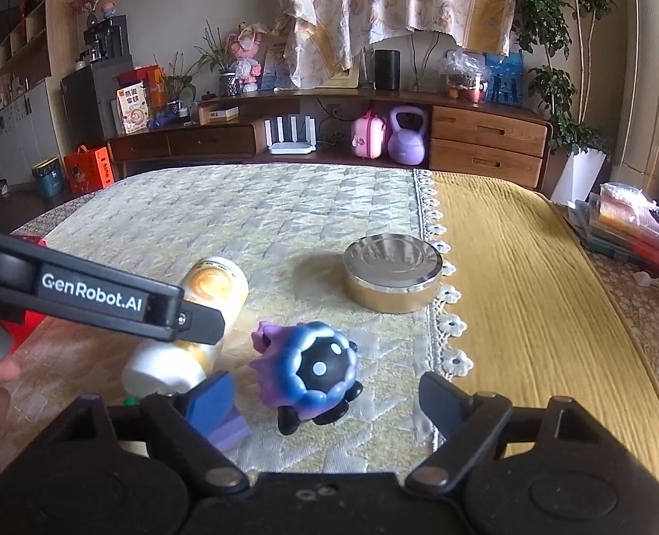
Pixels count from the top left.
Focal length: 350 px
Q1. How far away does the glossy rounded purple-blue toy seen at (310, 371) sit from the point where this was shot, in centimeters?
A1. 15.4 cm

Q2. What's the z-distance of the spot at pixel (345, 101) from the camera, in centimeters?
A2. 174.2 cm

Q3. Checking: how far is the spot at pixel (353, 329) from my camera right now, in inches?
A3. 9.2 in

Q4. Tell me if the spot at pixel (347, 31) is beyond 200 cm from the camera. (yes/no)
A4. No

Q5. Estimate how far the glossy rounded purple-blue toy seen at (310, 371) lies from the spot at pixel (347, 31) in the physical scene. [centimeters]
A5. 171.2 cm

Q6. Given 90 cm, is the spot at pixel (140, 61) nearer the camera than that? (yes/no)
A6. No

